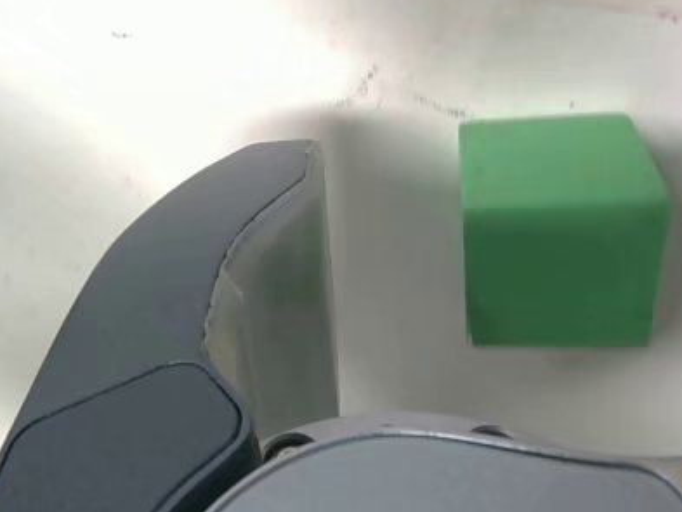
**Looking at the picture, what's the actual width of the larger green cube? Answer in millimeters.**
39 mm

**depth from camera for the larger green cube
Answer in millimeters.**
137 mm

